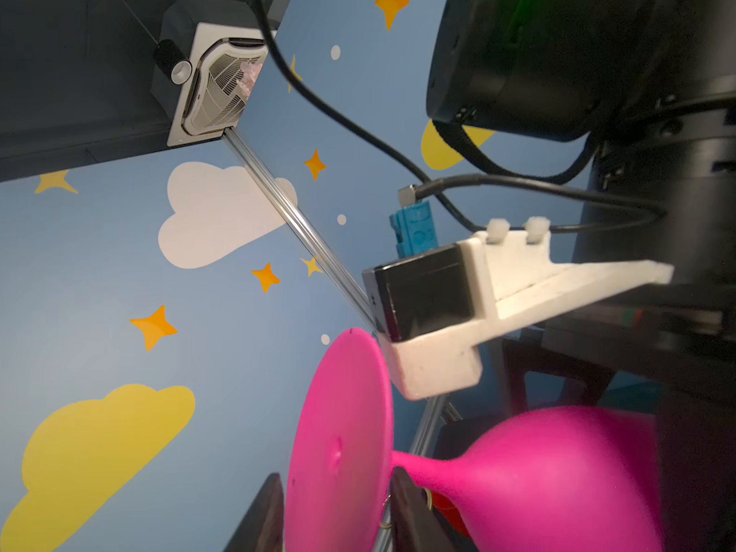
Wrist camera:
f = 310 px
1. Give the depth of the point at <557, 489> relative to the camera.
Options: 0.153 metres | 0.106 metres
0.106 metres
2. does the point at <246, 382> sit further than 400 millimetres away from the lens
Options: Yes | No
Yes
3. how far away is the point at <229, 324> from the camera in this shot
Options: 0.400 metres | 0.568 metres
0.568 metres
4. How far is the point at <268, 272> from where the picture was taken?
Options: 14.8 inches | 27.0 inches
27.0 inches
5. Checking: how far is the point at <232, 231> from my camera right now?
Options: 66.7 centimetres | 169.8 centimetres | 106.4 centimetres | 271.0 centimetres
66.7 centimetres
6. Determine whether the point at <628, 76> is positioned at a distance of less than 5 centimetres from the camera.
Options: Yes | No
No
